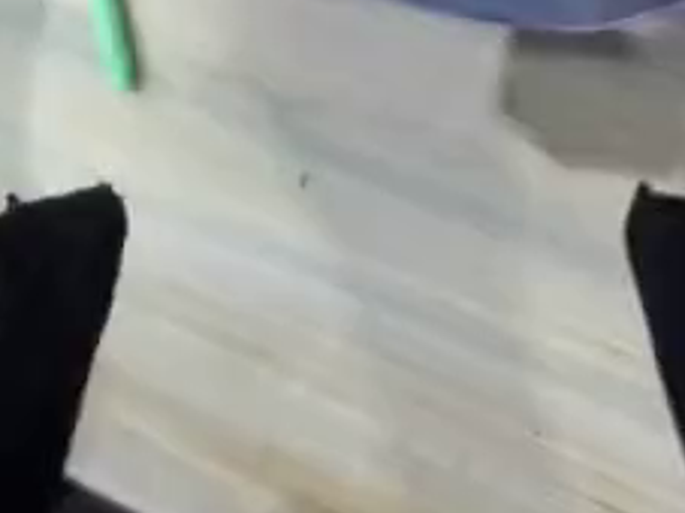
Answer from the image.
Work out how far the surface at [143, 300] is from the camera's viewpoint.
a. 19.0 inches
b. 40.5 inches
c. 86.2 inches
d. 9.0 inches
a
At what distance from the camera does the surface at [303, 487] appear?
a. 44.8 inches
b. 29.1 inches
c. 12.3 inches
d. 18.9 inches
d
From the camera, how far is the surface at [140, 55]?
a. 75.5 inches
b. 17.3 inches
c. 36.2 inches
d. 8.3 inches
b
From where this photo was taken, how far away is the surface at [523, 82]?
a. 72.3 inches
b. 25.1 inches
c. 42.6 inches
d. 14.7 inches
d
